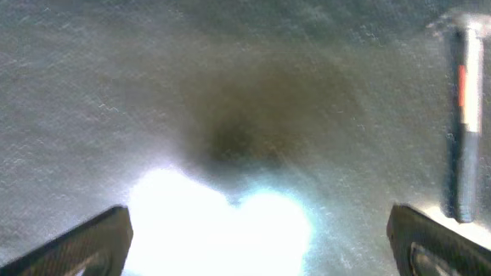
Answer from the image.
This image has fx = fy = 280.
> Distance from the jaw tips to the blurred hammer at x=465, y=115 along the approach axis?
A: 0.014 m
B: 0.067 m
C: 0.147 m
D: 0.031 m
C
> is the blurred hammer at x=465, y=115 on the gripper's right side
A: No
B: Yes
B
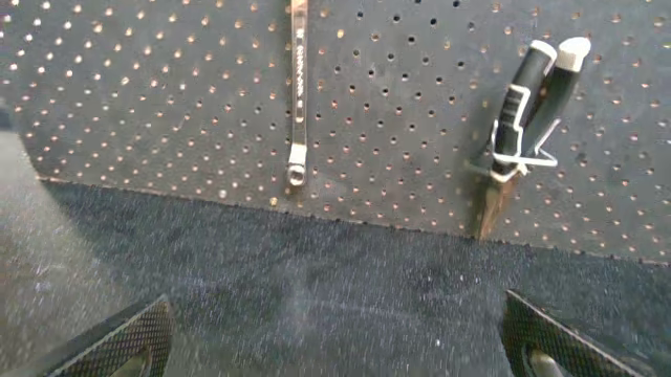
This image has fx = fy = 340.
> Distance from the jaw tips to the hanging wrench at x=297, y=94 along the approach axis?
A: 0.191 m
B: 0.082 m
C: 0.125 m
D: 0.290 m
A
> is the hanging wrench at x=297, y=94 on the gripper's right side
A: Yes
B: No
B
